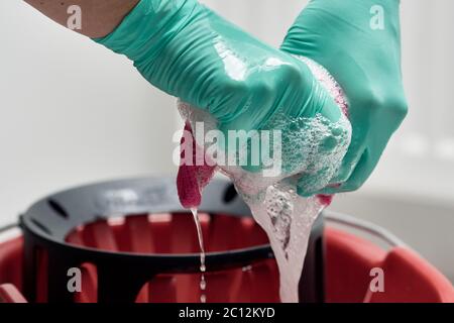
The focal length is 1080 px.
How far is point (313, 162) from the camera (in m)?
0.875
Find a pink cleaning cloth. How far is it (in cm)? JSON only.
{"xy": [207, 172], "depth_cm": 87.9}
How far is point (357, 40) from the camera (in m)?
0.941
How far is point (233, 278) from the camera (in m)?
1.033
